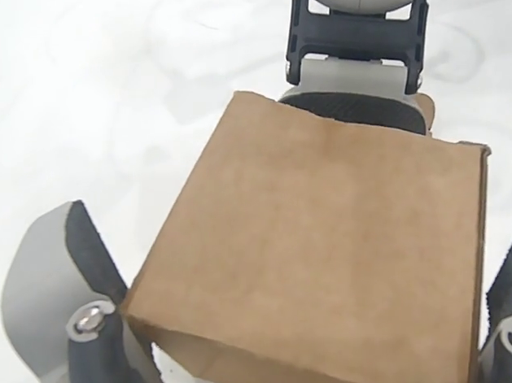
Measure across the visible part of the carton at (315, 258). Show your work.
Real size ≈ 8.4 cm
Edges: (165, 221), (480, 299)
Apparent size = √((480 - 165)² + (299 - 221)²) = 325 px
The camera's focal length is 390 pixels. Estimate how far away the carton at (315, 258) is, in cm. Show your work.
Depth = focal length · real size / apparent size = 390 · 8.4 / 325 = 10.1 cm
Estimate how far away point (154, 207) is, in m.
0.200
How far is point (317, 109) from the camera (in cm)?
14.2
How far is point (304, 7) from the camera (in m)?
0.139
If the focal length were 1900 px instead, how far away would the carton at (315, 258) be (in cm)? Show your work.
Depth = focal length · real size / apparent size = 1900 · 8.4 / 325 = 49.1 cm
